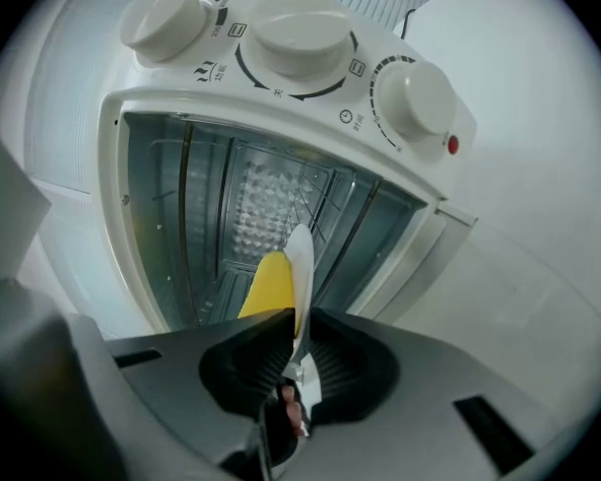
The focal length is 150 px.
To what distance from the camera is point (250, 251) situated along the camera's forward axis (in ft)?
1.267

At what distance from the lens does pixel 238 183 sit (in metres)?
0.294

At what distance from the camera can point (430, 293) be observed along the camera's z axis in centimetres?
10.1

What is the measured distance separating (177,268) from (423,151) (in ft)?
0.893

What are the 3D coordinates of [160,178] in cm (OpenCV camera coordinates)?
(-13.9, -6.0, 11.4)

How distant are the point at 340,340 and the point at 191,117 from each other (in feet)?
0.477

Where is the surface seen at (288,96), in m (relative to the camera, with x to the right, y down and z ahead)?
(-0.005, -0.061, 0.050)

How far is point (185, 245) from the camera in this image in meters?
0.164

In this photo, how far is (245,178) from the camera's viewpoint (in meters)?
0.291

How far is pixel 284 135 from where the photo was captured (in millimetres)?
69

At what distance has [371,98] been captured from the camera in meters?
0.052

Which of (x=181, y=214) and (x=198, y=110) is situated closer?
(x=198, y=110)

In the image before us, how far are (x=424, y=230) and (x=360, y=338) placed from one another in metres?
0.095

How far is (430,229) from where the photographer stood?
0.099 metres

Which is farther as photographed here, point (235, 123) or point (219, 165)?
point (219, 165)

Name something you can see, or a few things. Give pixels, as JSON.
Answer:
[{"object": "yellow food", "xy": [269, 285]}]

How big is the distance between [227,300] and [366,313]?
0.939 ft

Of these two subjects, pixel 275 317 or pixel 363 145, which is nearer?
pixel 363 145
